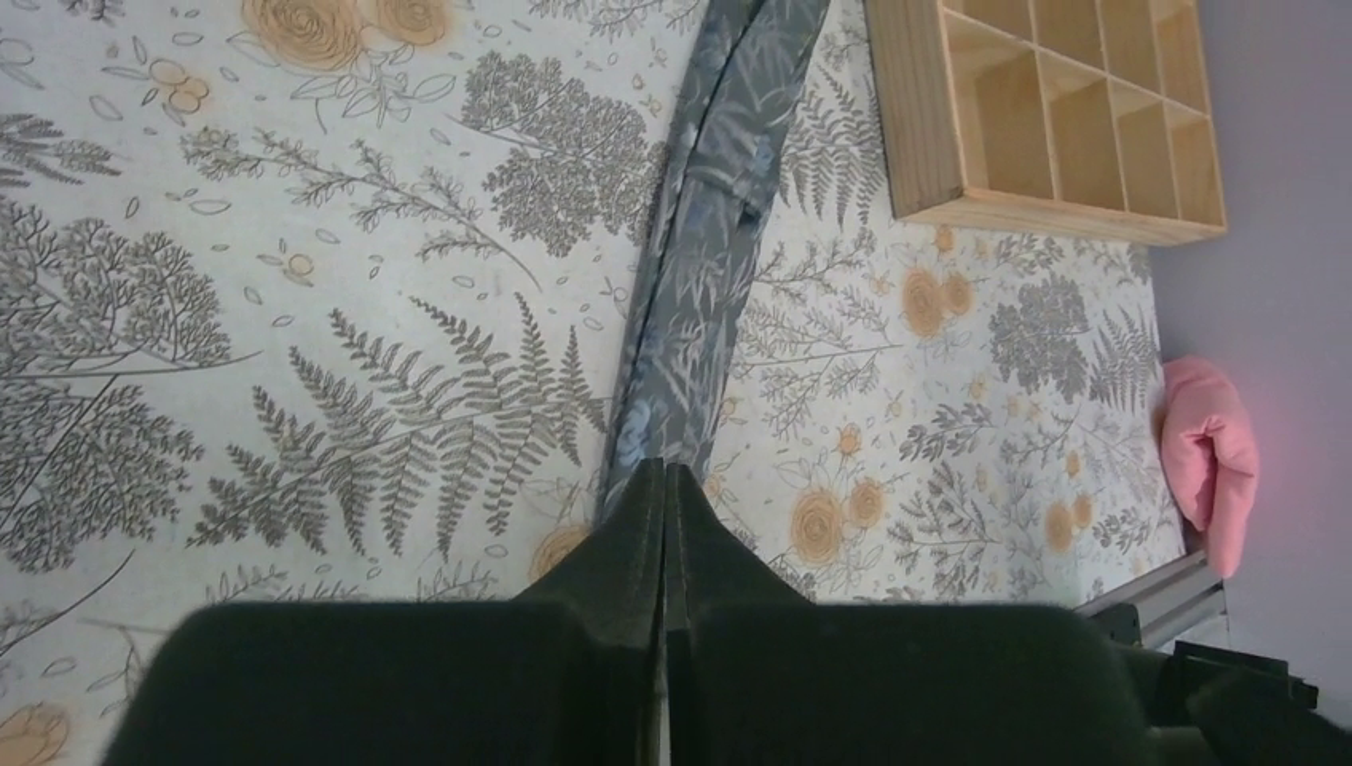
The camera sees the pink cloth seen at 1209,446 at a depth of 61.5 cm.
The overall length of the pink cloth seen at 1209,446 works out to 20.0 cm.
